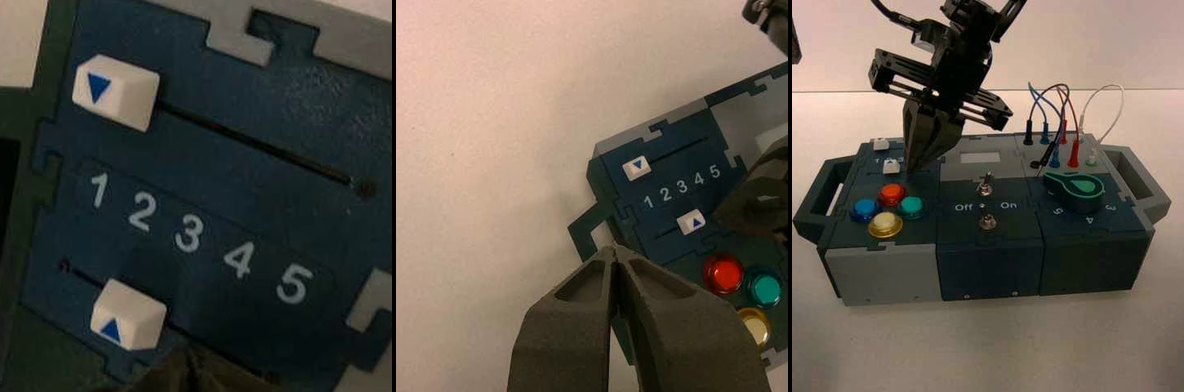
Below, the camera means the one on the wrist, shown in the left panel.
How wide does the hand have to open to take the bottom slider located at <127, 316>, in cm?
That'd be about 2.0 cm.

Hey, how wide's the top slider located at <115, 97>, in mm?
Approximately 19 mm.

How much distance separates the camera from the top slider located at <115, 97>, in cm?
Approximately 12.3 cm.

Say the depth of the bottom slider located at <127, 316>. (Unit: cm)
The bottom slider located at <127, 316> sits about 14.0 cm away.

